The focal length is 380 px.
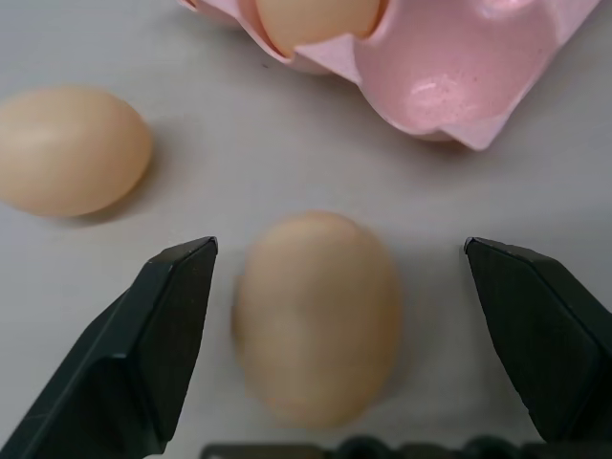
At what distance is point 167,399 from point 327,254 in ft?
0.132

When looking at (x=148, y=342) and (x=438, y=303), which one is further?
(x=438, y=303)

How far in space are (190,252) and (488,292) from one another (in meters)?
0.071

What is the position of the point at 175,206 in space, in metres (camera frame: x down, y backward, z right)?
(-0.008, -0.117, -0.041)

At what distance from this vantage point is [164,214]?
0.117 m

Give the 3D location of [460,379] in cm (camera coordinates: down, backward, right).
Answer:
(3.5, -8.8, 3.6)

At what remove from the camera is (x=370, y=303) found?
76mm

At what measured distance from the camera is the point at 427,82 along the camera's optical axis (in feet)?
0.372

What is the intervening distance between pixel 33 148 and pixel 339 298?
8.8cm

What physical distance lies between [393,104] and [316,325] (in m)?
0.067

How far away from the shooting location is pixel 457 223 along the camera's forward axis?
10.4 centimetres

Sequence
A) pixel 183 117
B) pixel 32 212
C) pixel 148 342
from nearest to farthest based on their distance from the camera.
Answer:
1. pixel 148 342
2. pixel 32 212
3. pixel 183 117

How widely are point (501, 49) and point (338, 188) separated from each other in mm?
59

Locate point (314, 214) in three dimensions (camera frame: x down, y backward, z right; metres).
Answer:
(-0.004, -0.084, 0.002)

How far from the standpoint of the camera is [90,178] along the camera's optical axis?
10.5 cm

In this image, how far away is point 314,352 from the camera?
7.1 centimetres

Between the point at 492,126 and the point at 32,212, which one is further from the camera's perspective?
the point at 32,212

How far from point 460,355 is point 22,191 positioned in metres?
0.121

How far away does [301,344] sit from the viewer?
2.80 inches

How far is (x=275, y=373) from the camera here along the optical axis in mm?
76

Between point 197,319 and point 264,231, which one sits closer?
point 197,319

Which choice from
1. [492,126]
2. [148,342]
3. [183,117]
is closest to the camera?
[148,342]

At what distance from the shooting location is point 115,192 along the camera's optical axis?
11.2 cm
